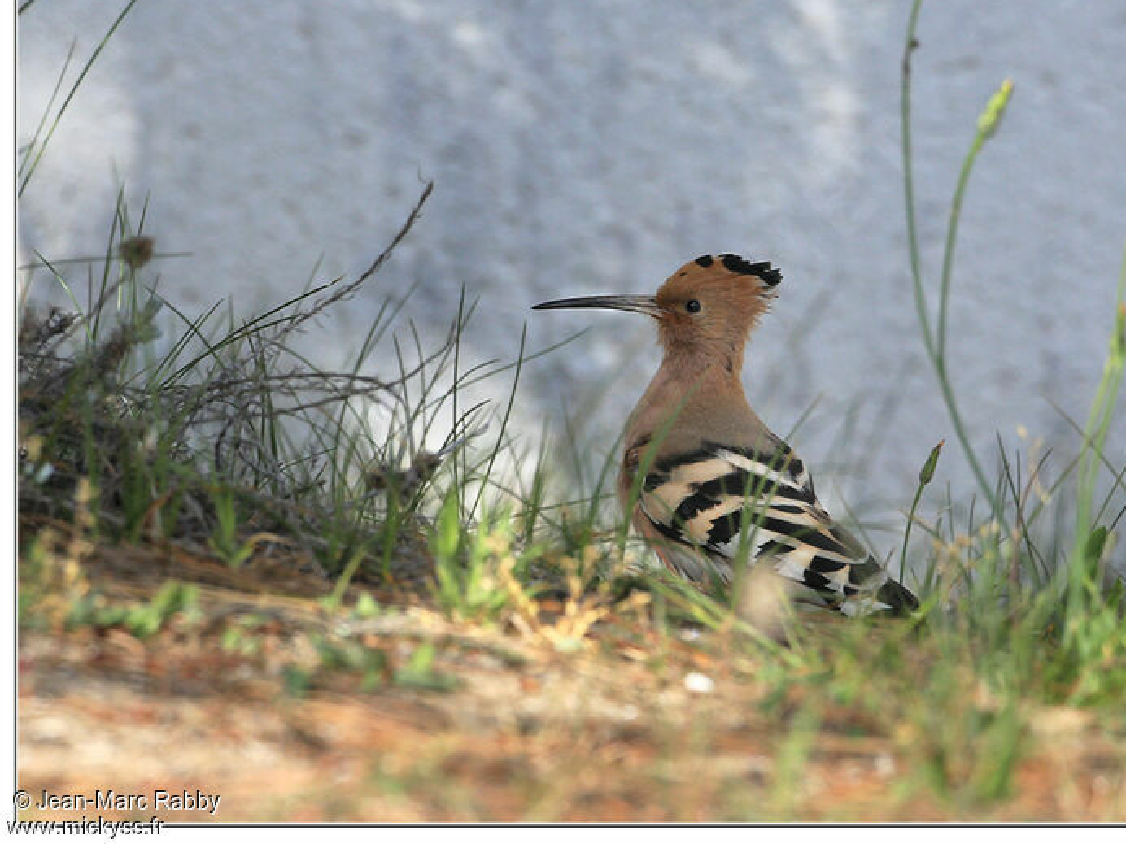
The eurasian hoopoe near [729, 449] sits 95.7 cm from the camera.
